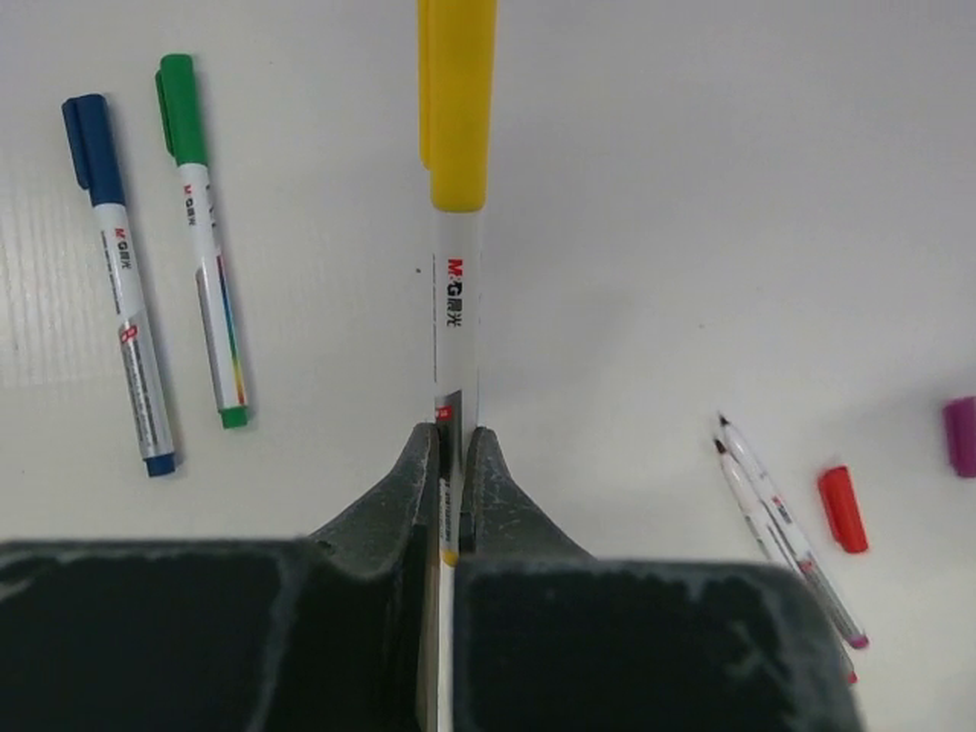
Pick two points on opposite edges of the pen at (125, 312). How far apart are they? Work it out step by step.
Physical size ≈ 13.8 cm
Edges: (82, 96), (158, 474)
Apparent size = √((158 - 82)² + (474 - 96)²) = 386 px
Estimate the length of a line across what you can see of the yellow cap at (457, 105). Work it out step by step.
Physical size ≈ 1.3 cm
Edges: (420, 105), (490, 105)
Apparent size = 490 - 420 = 70 px
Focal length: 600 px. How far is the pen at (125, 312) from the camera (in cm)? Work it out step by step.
Depth = focal length · physical size / apparent size = 600 · 13.8 / 386 = 21.5 cm
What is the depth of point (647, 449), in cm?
26.7
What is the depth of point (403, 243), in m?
0.246
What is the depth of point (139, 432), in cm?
21.2
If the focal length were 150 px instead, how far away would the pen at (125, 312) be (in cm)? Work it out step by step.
Depth = focal length · physical size / apparent size = 150 · 13.8 / 386 = 5.4 cm
